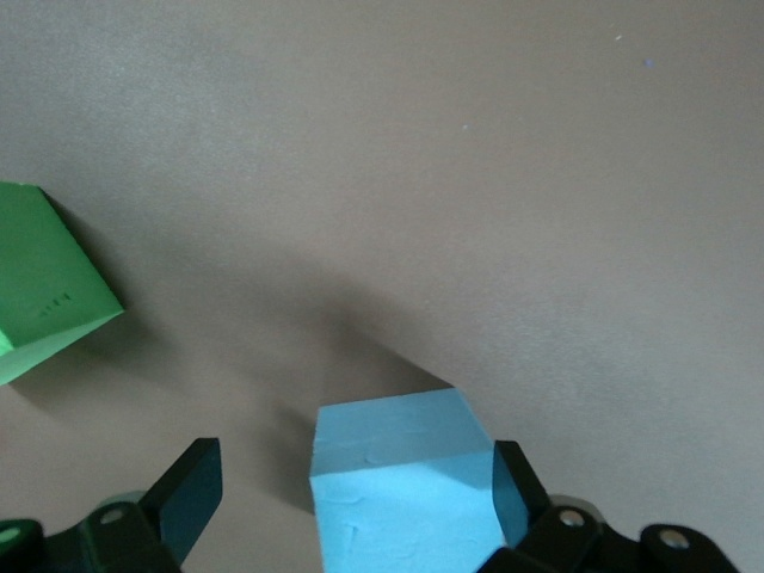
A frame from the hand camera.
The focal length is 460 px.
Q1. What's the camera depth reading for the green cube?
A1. The camera is separated from the green cube by 6.1 inches.

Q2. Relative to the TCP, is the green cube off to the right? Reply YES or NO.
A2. NO

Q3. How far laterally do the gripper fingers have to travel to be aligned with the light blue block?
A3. The lateral offset of the light blue block from the gripper fingertips is 0.6 inches right.

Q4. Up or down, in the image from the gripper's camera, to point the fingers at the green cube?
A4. In this camera frame, the fingers aim at the green cube once they move up.

